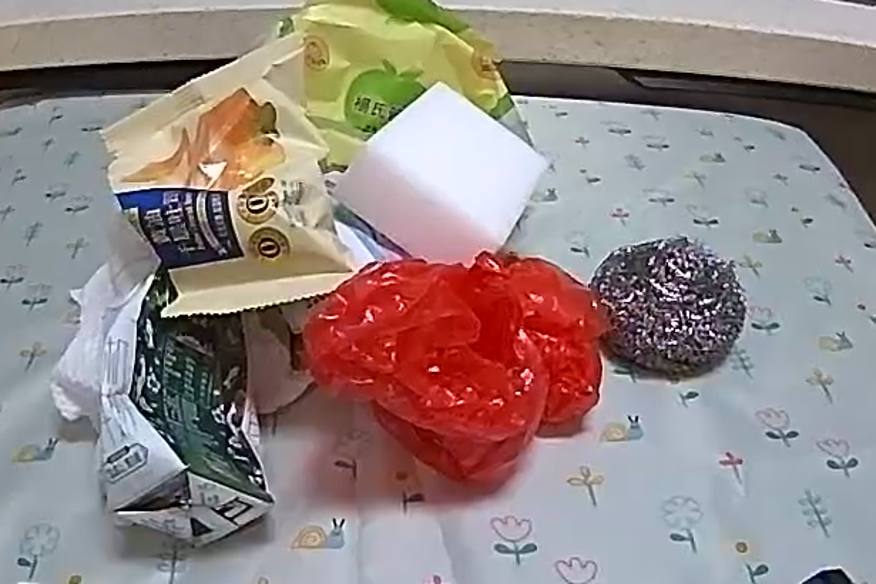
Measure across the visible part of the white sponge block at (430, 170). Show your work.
True span ~ 6.8 cm
Endpoints: (377, 132), (511, 230)
Apparent span = sqrt((511 - 377)**2 + (230 - 132)**2) = 166 px
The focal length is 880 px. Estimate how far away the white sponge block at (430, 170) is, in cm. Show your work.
Depth = focal length * true span / apparent span = 880 * 6.8 / 166 = 36.0 cm
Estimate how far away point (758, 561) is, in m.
0.310
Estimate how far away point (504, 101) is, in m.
0.459
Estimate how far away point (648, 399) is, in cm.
38.1
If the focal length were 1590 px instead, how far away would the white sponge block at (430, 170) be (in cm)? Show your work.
Depth = focal length * true span / apparent span = 1590 * 6.8 / 166 = 65.1 cm
